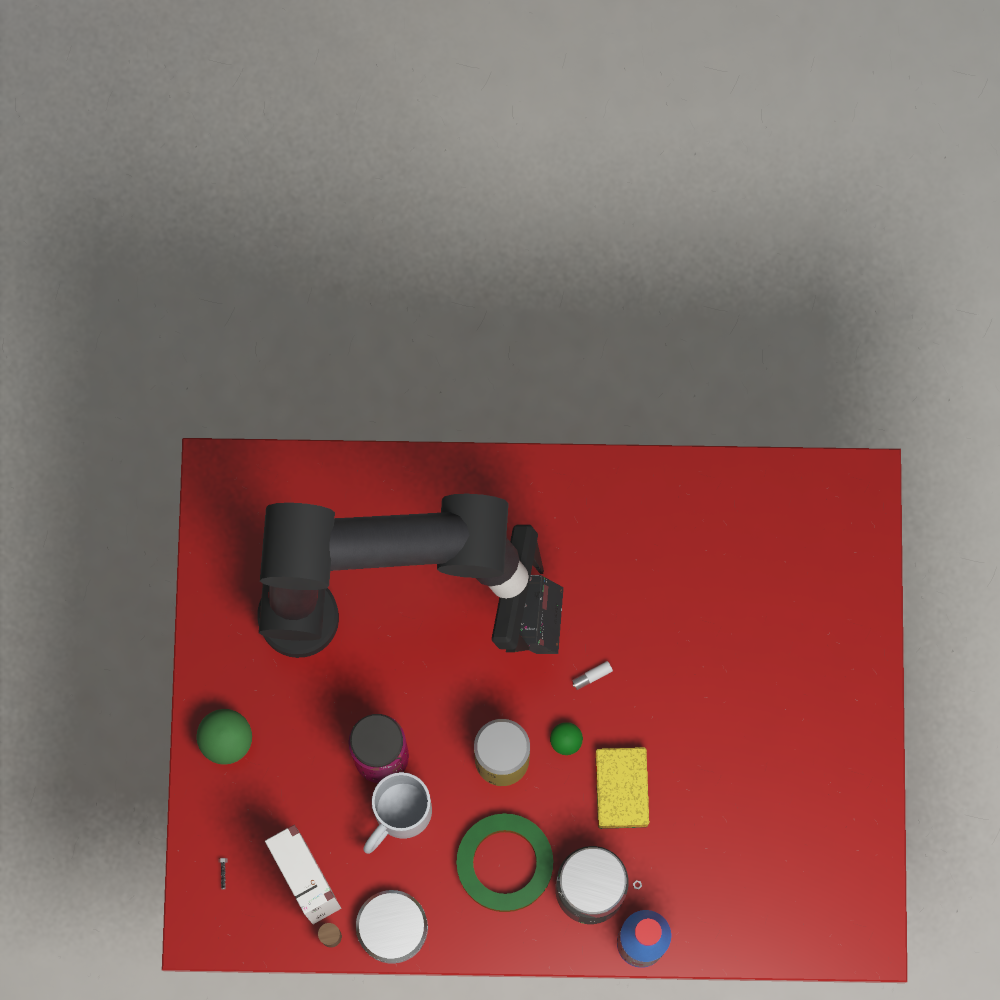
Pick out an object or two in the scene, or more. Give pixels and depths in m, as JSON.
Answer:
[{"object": "battery", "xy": [592, 675], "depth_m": 3.688}, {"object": "bottle", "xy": [643, 938], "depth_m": 3.452}]

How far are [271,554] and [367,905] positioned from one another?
571 millimetres

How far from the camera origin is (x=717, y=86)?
15.290ft

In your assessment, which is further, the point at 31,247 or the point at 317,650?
the point at 31,247

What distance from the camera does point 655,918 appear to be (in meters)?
3.49

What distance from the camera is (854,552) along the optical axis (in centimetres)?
373.5

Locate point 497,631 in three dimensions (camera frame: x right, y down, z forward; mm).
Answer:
(-3, 150, 3463)

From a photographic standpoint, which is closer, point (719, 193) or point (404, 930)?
point (404, 930)

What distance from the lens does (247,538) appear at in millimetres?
3739

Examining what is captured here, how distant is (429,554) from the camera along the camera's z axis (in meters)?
3.33

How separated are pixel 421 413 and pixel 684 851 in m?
1.10

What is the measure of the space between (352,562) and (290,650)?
42.0 cm

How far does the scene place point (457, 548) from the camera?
3352 millimetres

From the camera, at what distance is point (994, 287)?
4593 mm

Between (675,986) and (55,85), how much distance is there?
165.6 centimetres

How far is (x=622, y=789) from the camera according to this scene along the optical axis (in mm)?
3639

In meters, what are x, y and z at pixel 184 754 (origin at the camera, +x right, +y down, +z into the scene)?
(-0.382, 0.308, 3.683)
